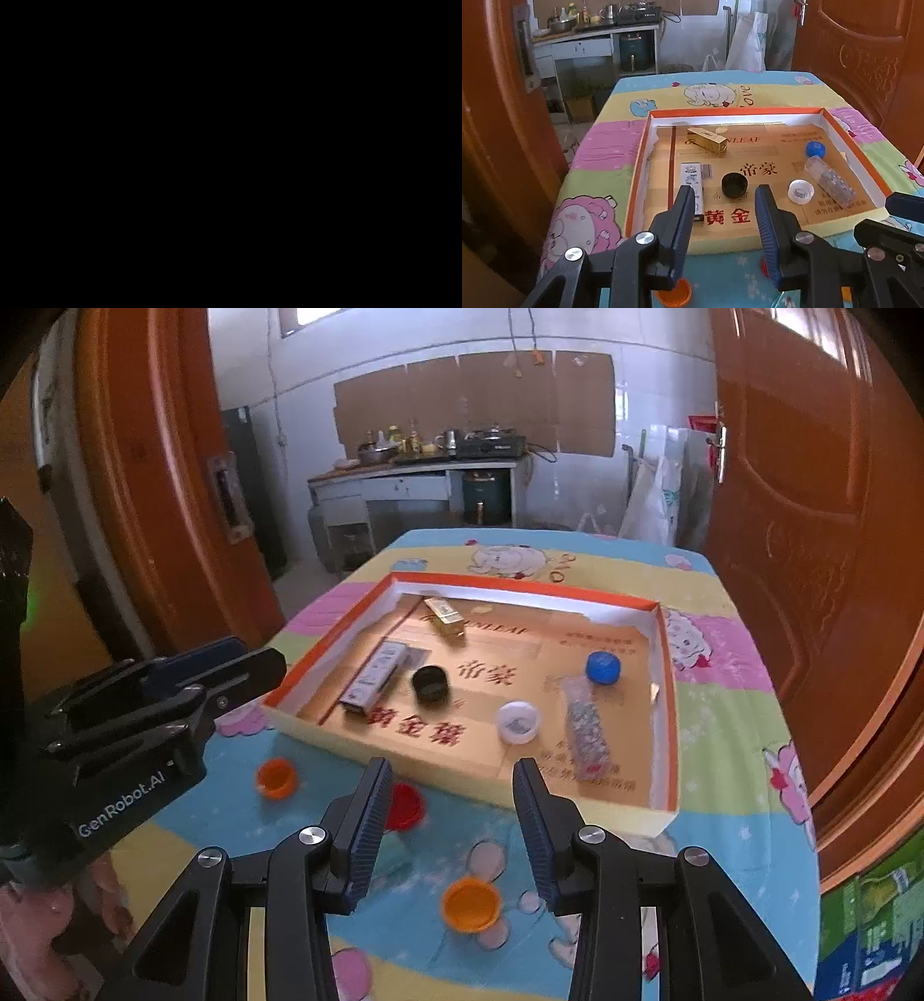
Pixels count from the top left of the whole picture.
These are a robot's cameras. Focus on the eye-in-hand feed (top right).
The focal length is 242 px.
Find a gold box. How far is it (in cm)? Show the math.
Position in the image: (707, 139)
Endpoints: (687, 132), (726, 148)
Size in the image = √((726 − 687)² + (148 − 132)²) = 42 px
Actual size ≈ 6.2 cm
Depth = focal length × actual size ÷ size in the image = 242 × 6.2 ÷ 42 = 35.7 cm
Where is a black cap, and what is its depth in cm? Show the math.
Position in the image: (733, 186)
Endpoints: (721, 186), (748, 186)
Size in the image = 748 − 721 = 27 px
Actual size ≈ 3.1 cm
Depth = focal length × actual size ÷ size in the image = 242 × 3.1 ÷ 27 = 27.8 cm
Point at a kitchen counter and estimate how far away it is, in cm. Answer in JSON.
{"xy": [595, 32], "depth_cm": 138.5}
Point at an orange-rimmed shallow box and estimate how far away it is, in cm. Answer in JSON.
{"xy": [642, 155], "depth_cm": 29.2}
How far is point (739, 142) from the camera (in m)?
0.36
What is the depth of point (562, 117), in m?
1.69
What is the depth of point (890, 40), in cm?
57.1
